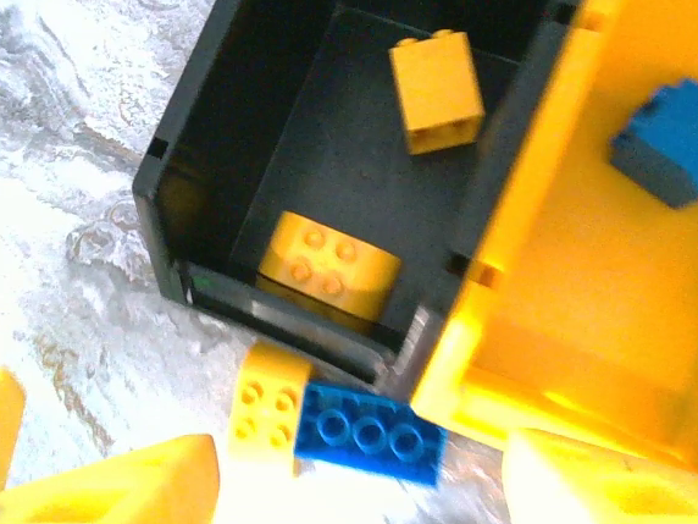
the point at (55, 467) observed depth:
24.7 centimetres.
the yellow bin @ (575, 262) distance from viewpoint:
21.7 centimetres.
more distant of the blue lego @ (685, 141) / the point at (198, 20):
The point at (198, 20).
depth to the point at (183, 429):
23.9 centimetres.
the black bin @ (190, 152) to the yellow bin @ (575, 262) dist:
17.3 centimetres.
